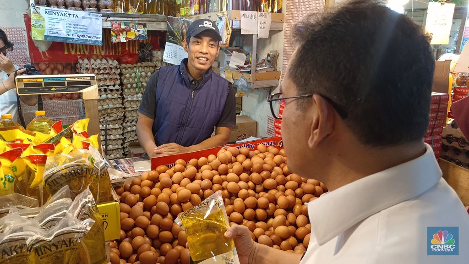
est. distance the black baseball cap near 203,27 to the plastic oil pouch near 100,178 - 1.46 m
closer one (the stacked cardboard boxes near 436,121, the digital weighing scale) - the digital weighing scale
the digital weighing scale tip-to-tip length - 0.36 m
larger camera distance the plastic oil pouch near 100,178 or the black baseball cap - the black baseball cap
